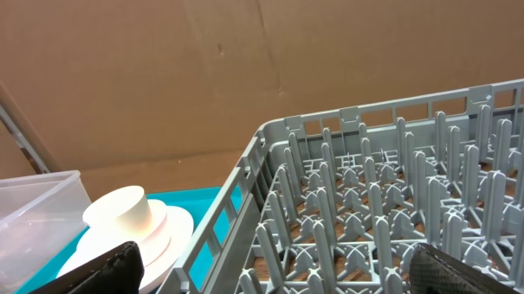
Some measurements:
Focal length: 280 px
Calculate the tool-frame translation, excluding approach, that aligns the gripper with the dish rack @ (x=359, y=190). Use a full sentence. The gripper should go 119 mm to the right and 144 mm down.
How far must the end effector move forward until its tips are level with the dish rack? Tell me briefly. Approx. 274 mm.
